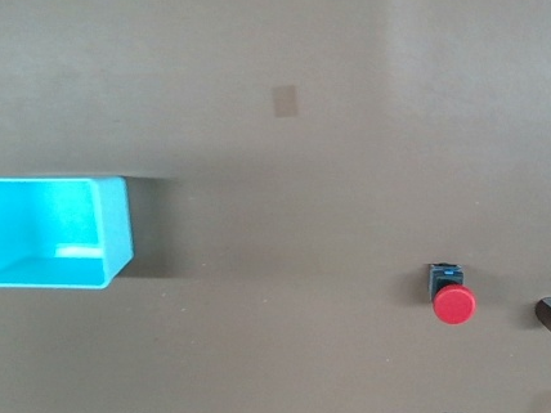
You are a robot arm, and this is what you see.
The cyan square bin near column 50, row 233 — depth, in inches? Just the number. 21.8
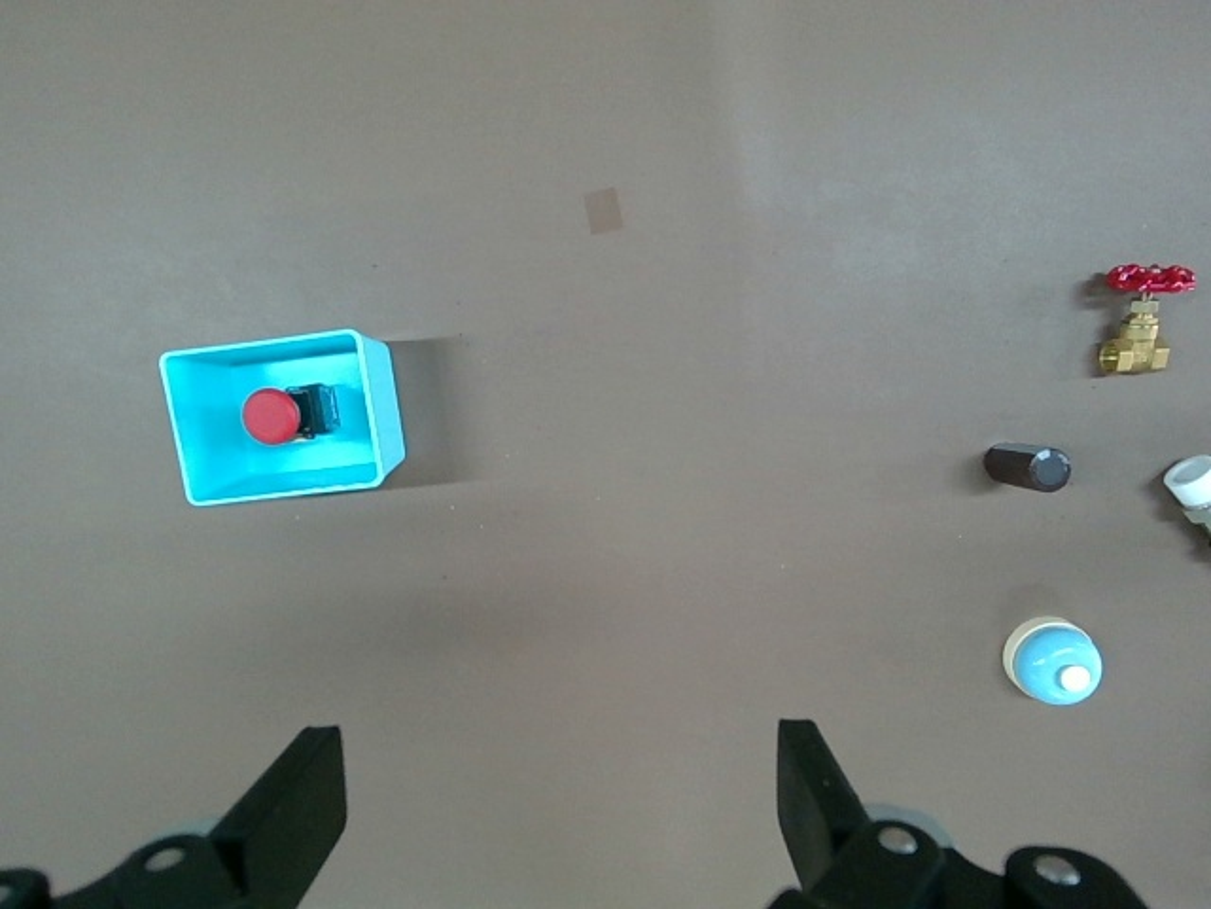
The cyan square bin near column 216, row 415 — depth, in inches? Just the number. 21.6
